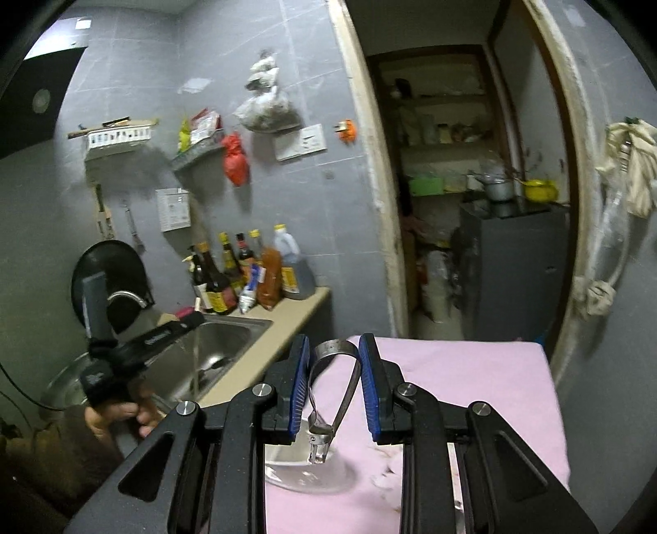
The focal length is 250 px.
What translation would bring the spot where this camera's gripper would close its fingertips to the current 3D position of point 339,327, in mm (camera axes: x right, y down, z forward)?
(36, 155, 828)

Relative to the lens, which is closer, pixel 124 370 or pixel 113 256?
pixel 124 370

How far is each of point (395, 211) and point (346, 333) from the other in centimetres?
48.9

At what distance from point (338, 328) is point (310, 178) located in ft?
1.840

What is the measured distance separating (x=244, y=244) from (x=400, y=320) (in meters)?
0.640

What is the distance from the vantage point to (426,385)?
0.410m

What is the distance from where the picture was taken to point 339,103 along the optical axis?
62.3 cm

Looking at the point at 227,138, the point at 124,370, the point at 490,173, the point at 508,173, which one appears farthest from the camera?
the point at 490,173

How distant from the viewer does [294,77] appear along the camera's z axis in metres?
0.619

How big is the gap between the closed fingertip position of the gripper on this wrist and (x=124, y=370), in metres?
0.178

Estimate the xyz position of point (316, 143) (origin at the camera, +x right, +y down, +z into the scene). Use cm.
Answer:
(-4.2, -40.9, 69.6)

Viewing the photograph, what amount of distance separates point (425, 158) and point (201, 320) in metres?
1.956

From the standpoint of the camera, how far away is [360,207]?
2.442 feet

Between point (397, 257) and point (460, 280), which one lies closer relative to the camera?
point (397, 257)

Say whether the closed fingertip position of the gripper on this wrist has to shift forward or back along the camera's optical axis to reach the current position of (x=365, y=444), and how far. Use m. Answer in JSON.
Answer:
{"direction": "forward", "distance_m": 0.201}

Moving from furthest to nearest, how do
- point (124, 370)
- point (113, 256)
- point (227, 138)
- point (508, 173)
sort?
point (508, 173)
point (227, 138)
point (113, 256)
point (124, 370)

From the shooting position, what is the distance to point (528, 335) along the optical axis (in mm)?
1029

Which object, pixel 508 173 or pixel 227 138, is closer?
pixel 227 138

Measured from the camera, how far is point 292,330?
2.242ft

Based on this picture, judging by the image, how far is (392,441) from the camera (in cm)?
6.5

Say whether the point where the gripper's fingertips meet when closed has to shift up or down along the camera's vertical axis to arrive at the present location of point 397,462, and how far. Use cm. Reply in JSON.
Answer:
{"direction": "down", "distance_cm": 23.3}

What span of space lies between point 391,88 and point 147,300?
2079 mm

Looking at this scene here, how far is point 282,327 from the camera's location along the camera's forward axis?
27.86 inches

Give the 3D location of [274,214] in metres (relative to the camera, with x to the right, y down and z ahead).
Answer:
(-0.196, -0.223, 0.860)

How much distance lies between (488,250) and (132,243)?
4.654ft

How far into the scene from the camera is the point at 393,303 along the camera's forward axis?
0.843 metres

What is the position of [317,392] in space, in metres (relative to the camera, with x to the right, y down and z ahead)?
(-0.025, 0.224, 0.455)
